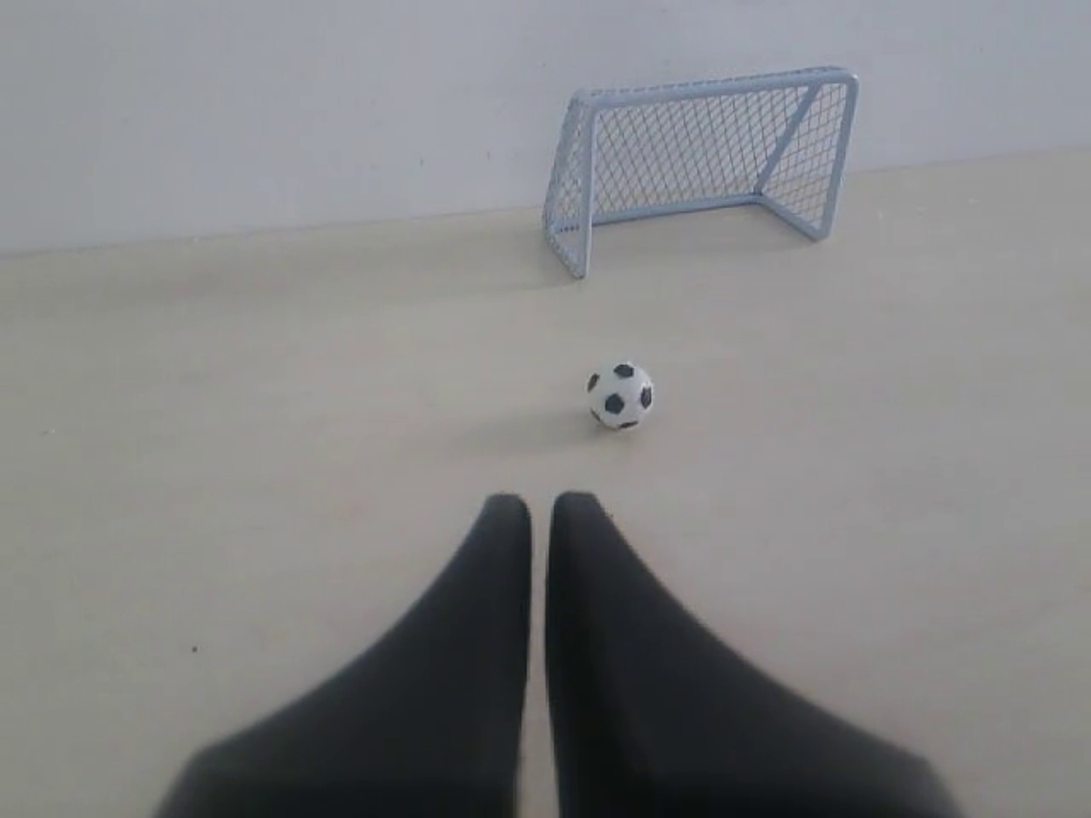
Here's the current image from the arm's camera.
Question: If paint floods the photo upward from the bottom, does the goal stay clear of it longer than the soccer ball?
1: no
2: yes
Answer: 2

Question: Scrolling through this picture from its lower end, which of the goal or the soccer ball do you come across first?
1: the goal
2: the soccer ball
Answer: 2

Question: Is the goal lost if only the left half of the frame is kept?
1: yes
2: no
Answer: 1

